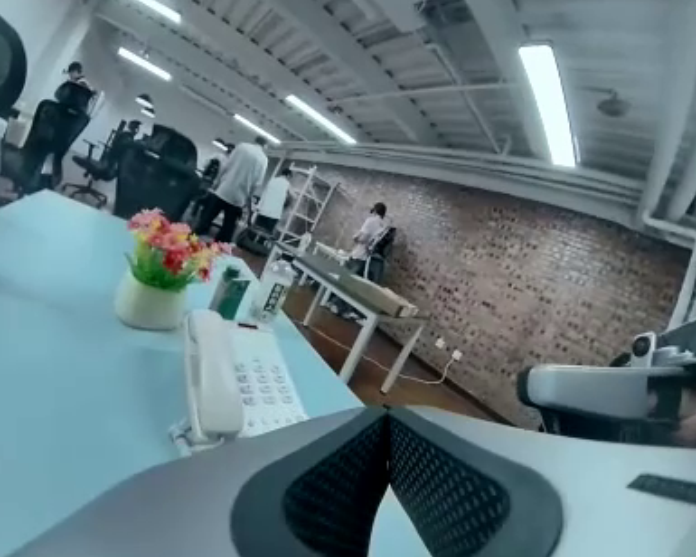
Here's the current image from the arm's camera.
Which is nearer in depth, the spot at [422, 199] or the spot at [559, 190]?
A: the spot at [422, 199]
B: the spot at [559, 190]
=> B
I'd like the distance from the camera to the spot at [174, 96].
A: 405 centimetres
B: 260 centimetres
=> A
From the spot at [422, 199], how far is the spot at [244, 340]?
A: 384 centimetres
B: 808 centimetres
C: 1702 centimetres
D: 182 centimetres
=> A
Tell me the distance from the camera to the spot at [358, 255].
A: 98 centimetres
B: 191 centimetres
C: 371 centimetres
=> C
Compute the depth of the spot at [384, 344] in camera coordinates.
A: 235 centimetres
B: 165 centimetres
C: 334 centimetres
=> C
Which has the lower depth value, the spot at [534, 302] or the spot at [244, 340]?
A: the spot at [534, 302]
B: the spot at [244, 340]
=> B
